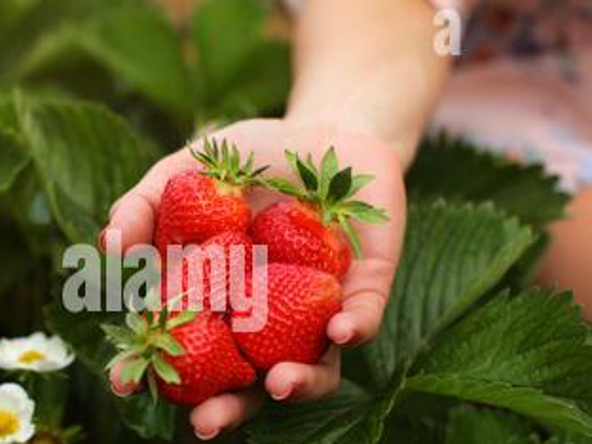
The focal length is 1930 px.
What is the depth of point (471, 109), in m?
0.93
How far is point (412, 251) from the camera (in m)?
0.78
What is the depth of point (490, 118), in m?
0.92
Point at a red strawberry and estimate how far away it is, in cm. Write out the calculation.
Position in the image: (181, 355)
Edges: (107, 334), (255, 374)
Apparent size = √((255 − 107)² + (374 − 334)²) = 153 px
Physical size ≈ 5.0 cm
Distance from the camera = focal length × physical size / apparent size = 1930 × 5.0 / 153 = 63.1 cm
